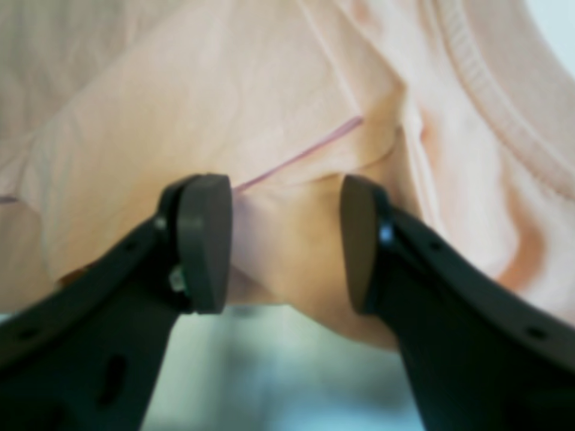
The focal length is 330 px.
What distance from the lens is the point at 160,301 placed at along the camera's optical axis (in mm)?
85

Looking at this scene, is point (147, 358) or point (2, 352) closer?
point (2, 352)

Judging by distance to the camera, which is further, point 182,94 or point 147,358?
point 182,94

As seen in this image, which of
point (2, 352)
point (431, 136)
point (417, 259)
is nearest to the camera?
point (2, 352)

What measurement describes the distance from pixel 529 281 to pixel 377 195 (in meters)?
0.057

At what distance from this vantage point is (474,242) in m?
0.105

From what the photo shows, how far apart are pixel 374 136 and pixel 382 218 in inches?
1.79

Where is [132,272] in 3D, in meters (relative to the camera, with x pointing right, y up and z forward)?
(-0.035, -0.013, 0.074)

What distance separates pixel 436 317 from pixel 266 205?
0.072 meters

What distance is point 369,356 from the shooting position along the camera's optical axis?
0.119m

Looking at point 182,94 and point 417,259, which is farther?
point 182,94

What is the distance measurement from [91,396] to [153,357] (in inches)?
0.81

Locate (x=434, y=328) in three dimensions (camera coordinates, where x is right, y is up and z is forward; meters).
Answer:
(0.032, -0.025, 0.071)

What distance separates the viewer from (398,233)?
0.282 ft

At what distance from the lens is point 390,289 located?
0.286 ft

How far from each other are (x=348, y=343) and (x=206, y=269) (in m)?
0.066

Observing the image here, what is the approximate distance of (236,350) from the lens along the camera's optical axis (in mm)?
132

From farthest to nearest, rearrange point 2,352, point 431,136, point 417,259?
point 431,136 → point 417,259 → point 2,352

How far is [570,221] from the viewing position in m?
0.108

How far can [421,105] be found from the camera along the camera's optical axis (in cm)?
11.4

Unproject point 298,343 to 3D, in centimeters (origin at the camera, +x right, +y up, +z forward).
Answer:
(0.4, -4.9, 12.6)

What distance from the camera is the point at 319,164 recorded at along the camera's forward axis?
123 millimetres

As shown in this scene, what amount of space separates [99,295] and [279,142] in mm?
82
